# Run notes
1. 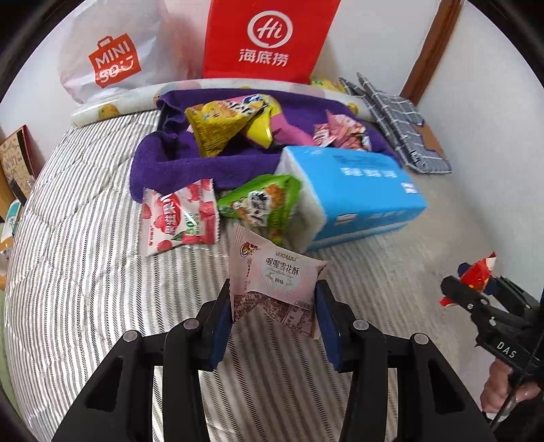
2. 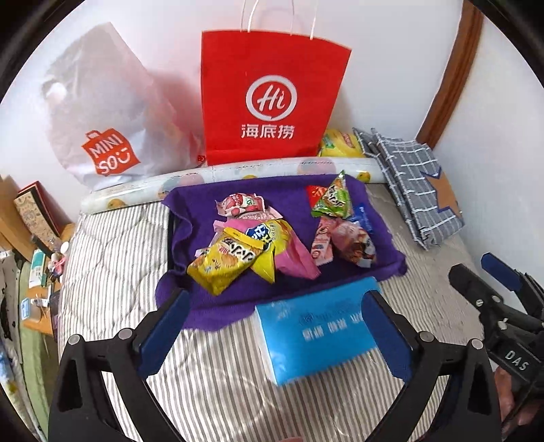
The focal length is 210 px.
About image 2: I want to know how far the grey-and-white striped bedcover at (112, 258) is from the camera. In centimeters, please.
Approximately 25.7 centimeters

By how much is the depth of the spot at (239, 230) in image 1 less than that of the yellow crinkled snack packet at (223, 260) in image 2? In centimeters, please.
10.5 centimeters

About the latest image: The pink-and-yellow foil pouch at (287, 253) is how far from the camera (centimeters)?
Approximately 24.2 centimeters

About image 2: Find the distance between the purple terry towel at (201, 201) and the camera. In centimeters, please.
Approximately 32.6 centimeters

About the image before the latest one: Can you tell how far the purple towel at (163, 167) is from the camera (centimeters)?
Approximately 16.0 centimeters

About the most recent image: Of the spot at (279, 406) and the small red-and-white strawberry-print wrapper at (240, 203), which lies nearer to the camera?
The spot at (279, 406)

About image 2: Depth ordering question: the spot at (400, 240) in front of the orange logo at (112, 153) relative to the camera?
No

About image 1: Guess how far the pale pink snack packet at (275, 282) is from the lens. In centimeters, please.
Approximately 10.5 centimeters

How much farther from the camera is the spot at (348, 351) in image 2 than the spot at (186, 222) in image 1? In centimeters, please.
3.0 centimeters

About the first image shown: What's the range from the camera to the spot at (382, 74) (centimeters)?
Approximately 47.4 centimeters

